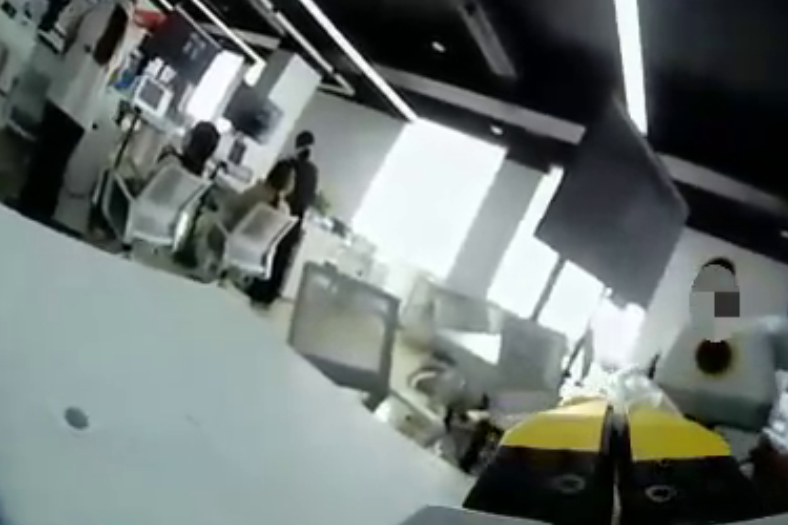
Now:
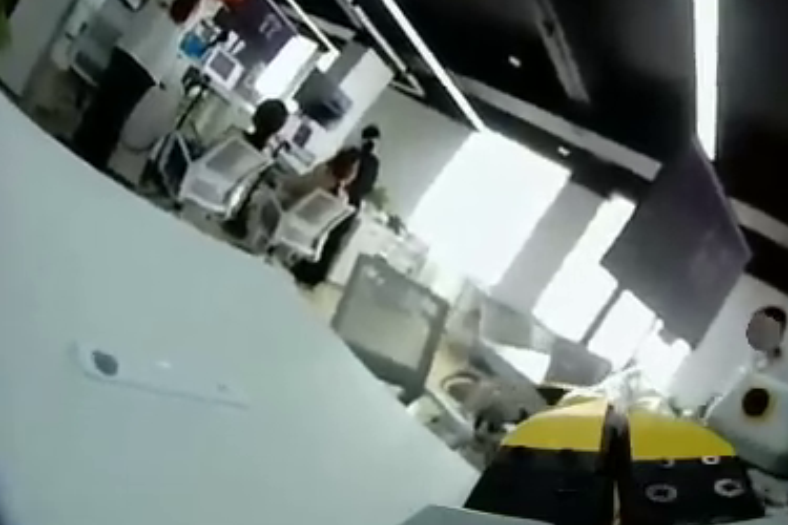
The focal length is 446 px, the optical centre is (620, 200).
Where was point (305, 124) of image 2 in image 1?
[239, 141]
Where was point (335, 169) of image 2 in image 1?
[273, 181]
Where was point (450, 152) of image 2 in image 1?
[386, 147]
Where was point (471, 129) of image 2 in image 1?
[404, 121]
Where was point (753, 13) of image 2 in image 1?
out of view
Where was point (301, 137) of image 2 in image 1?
[236, 154]
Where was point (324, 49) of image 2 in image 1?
[250, 61]
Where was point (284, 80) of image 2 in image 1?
[214, 100]
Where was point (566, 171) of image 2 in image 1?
[502, 150]
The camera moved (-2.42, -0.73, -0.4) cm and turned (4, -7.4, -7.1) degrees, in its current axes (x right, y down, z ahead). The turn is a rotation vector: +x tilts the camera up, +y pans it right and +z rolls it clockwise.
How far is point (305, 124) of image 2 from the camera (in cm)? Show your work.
Same point in image 1: (239, 141)
Lens distortion: too large to triangulate
Estimated depth ≈ 289.2 cm
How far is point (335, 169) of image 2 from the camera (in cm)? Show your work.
Same point in image 1: (273, 181)
Lens distortion: too large to triangulate
Estimated depth ≈ 256.0 cm
